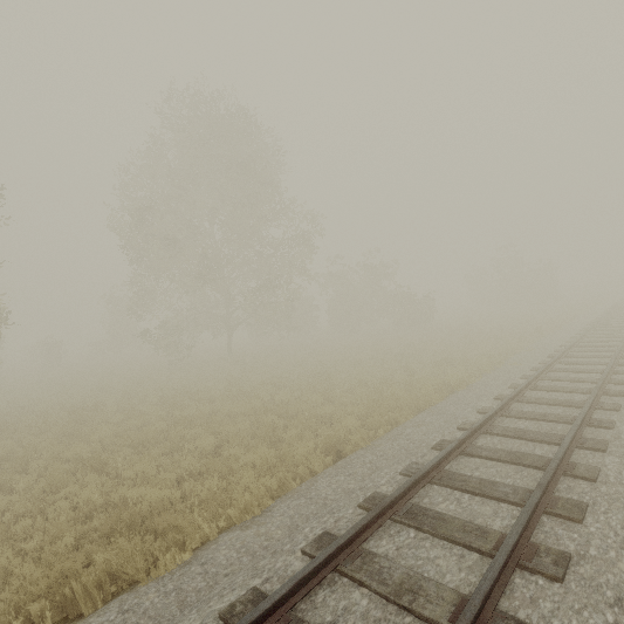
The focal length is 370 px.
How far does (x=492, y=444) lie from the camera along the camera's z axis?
290 inches

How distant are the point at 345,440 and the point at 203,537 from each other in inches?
180

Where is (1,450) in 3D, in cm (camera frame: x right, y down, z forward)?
(-888, 396, 1013)

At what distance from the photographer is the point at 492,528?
476cm

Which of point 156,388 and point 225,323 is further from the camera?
point 225,323

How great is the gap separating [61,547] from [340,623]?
4.80 meters

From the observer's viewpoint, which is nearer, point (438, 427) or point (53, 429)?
point (438, 427)

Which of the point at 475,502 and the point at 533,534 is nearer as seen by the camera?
the point at 533,534

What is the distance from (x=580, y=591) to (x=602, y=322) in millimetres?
23347

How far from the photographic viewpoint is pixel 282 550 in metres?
4.75

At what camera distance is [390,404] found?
1103 centimetres

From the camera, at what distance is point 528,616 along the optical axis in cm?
355

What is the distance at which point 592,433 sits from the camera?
24.4 feet

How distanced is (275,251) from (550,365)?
1610 cm

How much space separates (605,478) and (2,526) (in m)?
9.63

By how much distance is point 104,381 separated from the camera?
2037 cm

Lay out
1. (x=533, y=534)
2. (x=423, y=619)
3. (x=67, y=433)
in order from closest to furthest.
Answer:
(x=423, y=619) < (x=533, y=534) < (x=67, y=433)

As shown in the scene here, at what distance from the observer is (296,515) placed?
18.9 ft

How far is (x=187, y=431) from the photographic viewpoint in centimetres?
1079

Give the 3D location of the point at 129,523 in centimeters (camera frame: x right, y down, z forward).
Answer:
(-311, 360, 612)

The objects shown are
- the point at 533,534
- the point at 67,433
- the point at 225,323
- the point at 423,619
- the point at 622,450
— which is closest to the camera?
the point at 423,619

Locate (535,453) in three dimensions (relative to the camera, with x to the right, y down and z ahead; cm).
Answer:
(391, 251, 681)
